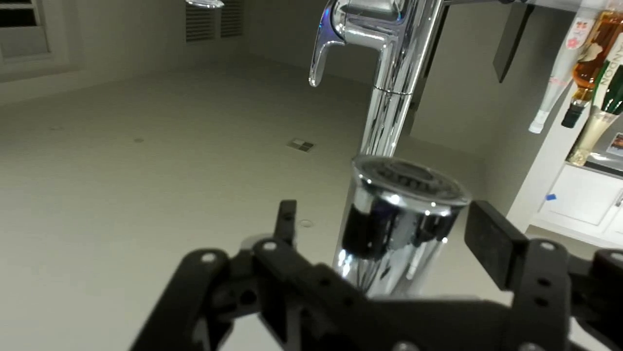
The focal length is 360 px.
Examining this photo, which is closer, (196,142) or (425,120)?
(196,142)

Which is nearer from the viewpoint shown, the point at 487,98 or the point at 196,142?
the point at 196,142

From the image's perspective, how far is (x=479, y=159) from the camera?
5.018 meters

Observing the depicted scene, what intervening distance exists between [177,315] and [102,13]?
19.267 ft

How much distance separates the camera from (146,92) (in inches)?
203.37

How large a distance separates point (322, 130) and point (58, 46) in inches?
138.52

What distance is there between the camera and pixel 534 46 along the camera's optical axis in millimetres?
4252

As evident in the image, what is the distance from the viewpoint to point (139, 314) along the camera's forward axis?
2.120 metres

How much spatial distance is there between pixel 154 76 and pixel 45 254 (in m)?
4.161

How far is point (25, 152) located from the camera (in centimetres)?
338.6

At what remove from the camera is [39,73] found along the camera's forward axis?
444.8 centimetres

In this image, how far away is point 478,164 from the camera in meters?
4.890

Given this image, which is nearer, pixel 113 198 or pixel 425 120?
pixel 113 198

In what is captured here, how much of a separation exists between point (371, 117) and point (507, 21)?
500.2cm

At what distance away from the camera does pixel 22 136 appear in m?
3.616

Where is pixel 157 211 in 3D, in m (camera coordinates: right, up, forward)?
(-1.295, -0.295, 2.966)

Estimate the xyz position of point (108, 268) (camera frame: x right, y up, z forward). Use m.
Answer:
(-1.365, -0.614, 2.374)
